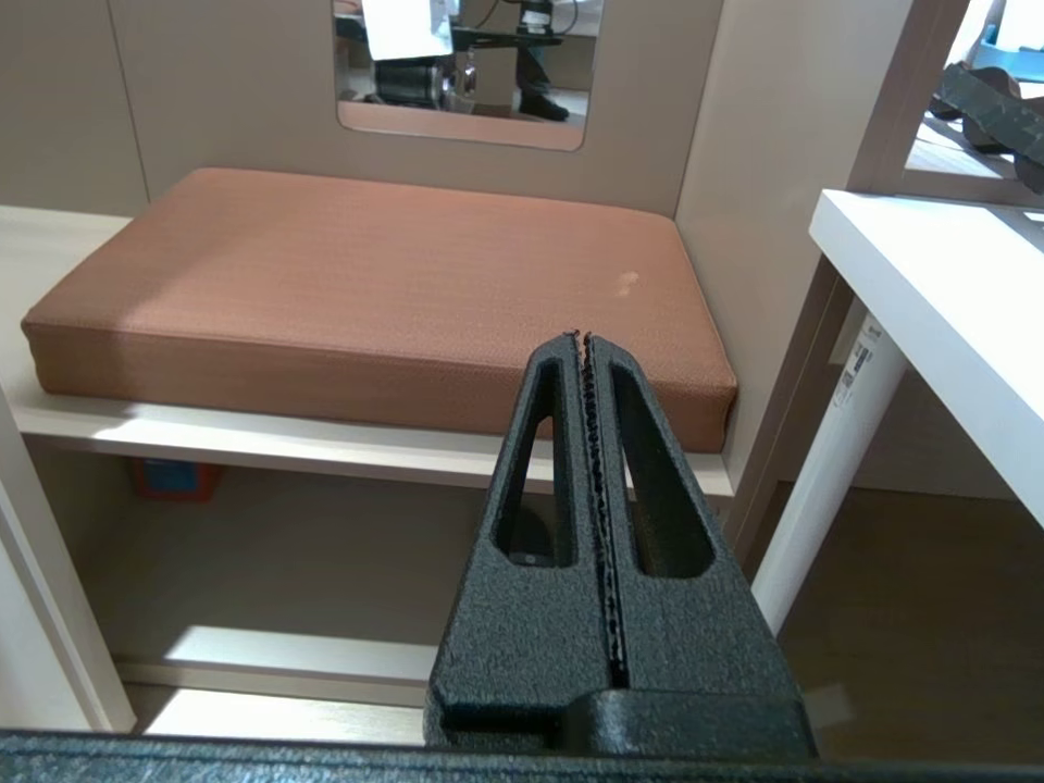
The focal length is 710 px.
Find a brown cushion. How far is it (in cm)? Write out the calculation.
Pixel: (377, 283)
Edges: (67, 275), (717, 333)
Span in pixels = √((717 - 67)² + (333 - 275)²) = 653 px
Actual span ≈ 66.4 cm
Distance = focal length · actual span / span in pixels = 710 · 66.4 / 653 = 72.2 cm
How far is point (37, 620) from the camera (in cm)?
67.2
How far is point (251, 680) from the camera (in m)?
0.88
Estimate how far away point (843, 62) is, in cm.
49.9
